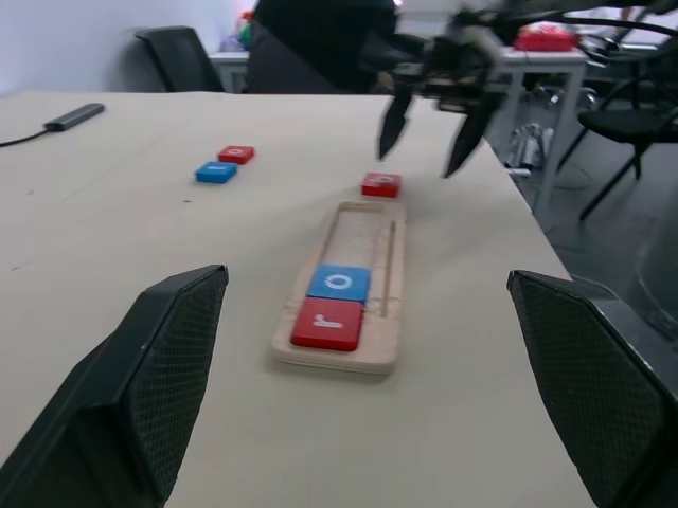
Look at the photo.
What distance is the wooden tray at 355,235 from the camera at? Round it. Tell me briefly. Approximately 12 in.
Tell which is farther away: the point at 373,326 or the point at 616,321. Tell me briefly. The point at 373,326.
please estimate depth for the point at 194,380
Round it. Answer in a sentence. Its depth is about 3 in.
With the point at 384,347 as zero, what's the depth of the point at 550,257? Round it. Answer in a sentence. The gap is 3 in.
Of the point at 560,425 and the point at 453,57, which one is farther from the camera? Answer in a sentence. The point at 453,57 lies farther out.
